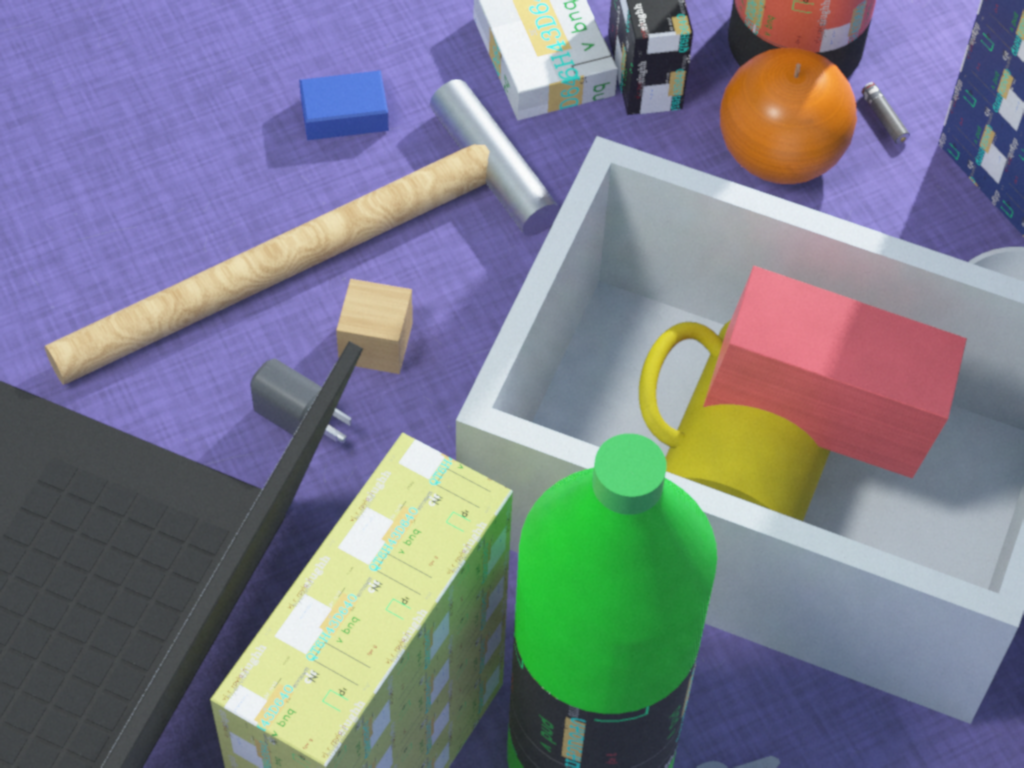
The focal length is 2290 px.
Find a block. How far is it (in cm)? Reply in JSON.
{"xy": [839, 370], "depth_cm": 118.9}
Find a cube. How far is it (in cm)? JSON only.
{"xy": [376, 324], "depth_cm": 130.7}
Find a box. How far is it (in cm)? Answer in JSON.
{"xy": [651, 52], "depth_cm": 138.6}
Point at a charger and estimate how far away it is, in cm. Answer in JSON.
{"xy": [287, 398], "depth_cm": 127.9}
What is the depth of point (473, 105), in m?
1.405
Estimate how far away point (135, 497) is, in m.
1.272
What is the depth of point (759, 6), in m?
1.400
